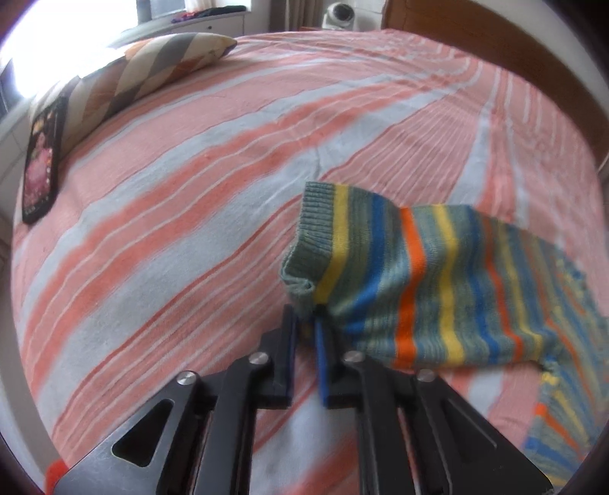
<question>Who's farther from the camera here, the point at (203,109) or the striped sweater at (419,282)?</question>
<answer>The point at (203,109) is deeper.</answer>
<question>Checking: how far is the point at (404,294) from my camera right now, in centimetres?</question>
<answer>That's 11 centimetres.</answer>
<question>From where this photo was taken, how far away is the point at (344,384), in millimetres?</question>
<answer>65 millimetres or so.</answer>
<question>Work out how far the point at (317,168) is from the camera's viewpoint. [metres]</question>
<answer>I'd say 0.17 metres.</answer>
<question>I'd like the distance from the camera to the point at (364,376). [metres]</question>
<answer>0.06 metres.</answer>
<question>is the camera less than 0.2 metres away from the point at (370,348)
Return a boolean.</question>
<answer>true</answer>
